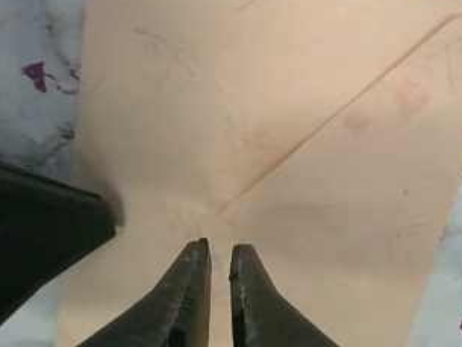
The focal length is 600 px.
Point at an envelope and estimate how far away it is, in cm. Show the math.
Location: (285, 108)
Edge pixels: (77, 162), (439, 235)
Span in pixels = sqrt((439 - 77)^2 + (235 - 162)^2) = 369 px
Real span: about 11.1 cm
Depth = focal length * real span / span in pixels = 600 * 11.1 / 369 = 18.0 cm
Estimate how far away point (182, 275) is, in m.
0.122
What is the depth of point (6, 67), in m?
0.177
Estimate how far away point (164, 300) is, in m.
0.106
